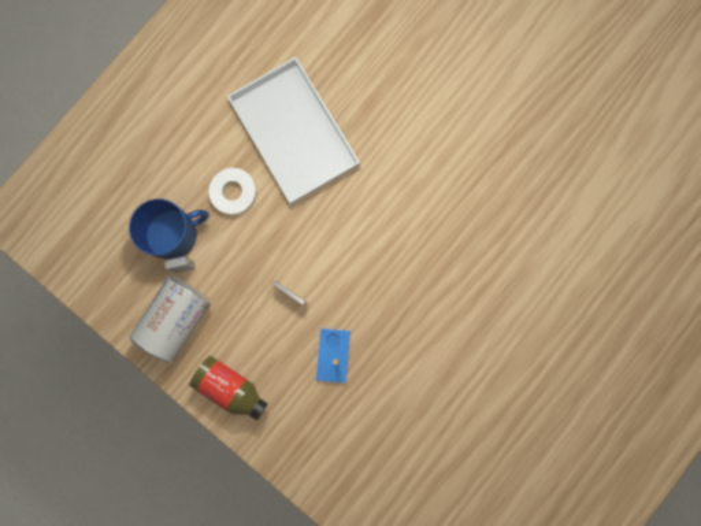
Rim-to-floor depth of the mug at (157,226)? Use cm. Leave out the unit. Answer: 6.9
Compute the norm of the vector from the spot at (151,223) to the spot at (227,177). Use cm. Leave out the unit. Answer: 14.0
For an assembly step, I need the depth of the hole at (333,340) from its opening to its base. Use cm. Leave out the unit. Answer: 0.6
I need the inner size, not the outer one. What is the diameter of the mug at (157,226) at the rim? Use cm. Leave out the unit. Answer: 8.0
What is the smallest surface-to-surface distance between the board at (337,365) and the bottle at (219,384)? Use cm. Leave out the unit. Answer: 7.7
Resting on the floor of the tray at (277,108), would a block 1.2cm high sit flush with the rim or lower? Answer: yes
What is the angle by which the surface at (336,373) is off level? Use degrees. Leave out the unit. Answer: 0
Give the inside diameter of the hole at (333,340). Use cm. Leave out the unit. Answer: 2.2
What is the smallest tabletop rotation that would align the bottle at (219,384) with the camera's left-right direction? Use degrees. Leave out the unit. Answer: 33
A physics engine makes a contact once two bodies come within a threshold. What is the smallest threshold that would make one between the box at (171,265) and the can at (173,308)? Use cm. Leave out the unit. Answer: 1.0
